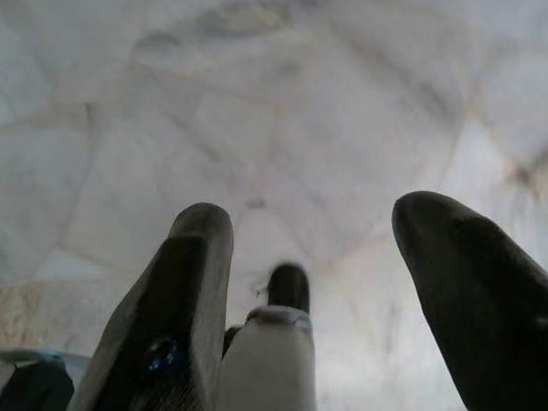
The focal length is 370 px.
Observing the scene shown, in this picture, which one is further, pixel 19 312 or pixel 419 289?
pixel 19 312

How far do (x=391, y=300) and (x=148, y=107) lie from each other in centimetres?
57.2

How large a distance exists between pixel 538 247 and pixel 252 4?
2.189 feet

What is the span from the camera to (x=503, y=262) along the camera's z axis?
0.213ft

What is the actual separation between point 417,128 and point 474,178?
129mm

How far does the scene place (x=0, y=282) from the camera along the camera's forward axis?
710 mm

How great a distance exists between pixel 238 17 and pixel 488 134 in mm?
500

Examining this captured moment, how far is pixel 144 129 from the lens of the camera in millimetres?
706

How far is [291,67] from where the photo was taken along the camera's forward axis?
677 millimetres

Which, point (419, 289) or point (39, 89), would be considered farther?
point (39, 89)

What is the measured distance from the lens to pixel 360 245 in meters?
0.64

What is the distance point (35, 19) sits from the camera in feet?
2.80

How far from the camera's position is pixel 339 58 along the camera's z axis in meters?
0.67

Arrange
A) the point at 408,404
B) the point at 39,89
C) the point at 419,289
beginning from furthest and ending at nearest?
the point at 39,89
the point at 408,404
the point at 419,289

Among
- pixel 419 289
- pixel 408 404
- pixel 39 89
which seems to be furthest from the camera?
pixel 39 89

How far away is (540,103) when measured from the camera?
2.084 ft

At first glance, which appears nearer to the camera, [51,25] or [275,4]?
[275,4]

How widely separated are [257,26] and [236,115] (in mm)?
176

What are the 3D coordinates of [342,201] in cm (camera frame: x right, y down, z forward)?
(11.9, -0.7, 64.8)

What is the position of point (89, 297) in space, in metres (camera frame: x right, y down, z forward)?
(-0.346, 0.171, 0.686)

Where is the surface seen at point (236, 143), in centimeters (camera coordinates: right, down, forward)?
(-7.0, -11.3, 67.5)

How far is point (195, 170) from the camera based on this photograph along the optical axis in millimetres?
679

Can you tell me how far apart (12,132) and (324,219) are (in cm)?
70.8
